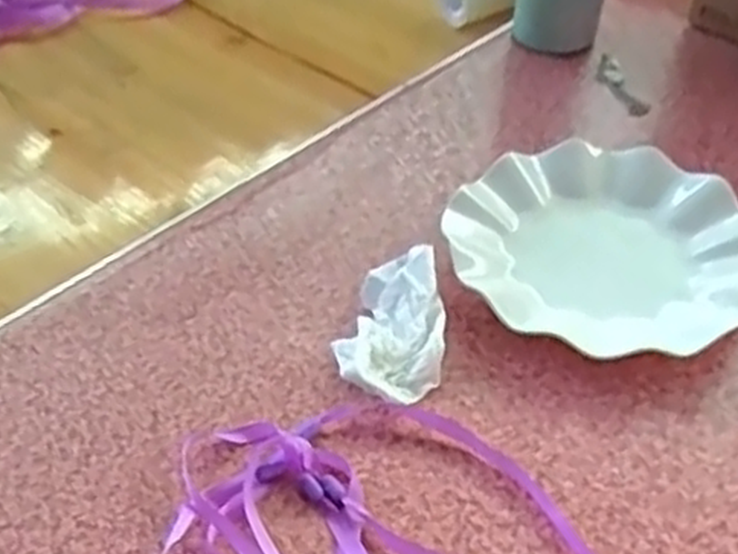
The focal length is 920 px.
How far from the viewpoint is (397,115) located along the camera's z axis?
0.685m

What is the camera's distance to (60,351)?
1.715 feet

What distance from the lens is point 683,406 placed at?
19.52 inches

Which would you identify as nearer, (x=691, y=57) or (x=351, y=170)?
(x=351, y=170)

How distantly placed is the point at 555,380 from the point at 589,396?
0.020 m

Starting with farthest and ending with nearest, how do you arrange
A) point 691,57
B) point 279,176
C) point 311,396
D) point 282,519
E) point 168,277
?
point 691,57 → point 279,176 → point 168,277 → point 311,396 → point 282,519

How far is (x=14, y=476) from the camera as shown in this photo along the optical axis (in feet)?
1.504

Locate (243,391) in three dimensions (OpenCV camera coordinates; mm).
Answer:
(-70, 64, 504)

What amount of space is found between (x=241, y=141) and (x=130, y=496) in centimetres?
45.9

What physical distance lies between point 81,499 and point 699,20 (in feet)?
1.971

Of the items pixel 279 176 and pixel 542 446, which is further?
pixel 279 176

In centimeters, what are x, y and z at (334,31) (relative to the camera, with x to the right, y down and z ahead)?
(-3.7, -24.6, 96.9)

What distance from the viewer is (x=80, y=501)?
1.472 ft

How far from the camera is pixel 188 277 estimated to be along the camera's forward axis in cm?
56.8

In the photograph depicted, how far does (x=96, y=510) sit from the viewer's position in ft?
1.459

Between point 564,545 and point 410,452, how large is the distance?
0.090m

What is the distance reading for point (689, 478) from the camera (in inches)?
18.25

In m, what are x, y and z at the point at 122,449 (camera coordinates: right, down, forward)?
(-0.130, 0.091, 0.472)

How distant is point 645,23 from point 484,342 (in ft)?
1.247

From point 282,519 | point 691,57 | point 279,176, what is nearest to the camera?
point 282,519

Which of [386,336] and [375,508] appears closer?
[375,508]

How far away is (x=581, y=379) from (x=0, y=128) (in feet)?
1.878

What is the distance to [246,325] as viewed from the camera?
53.9 cm
